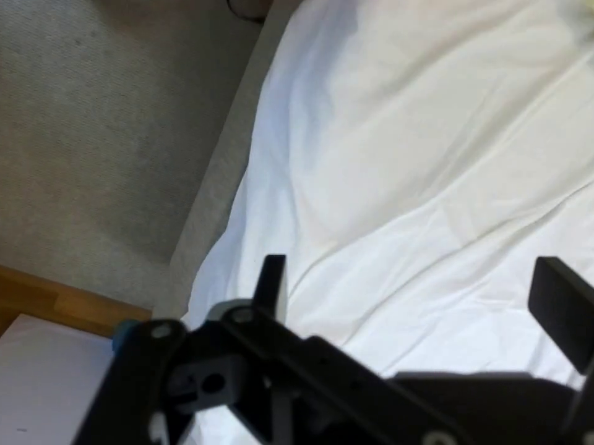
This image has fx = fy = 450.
The spot at pixel (393, 193) further away than the spot at pixel (125, 311)?
[A] Yes
[B] No
Answer: B
Work out how far the spot at pixel (91, 173) is from the camera's viewpoint.
[A] 39.6 centimetres
[B] 115.9 centimetres
[C] 67.8 centimetres
[D] 23.2 centimetres
Answer: B
The spot at pixel (159, 243) is less than 300 centimetres from camera, true?
[A] Yes
[B] No
Answer: A
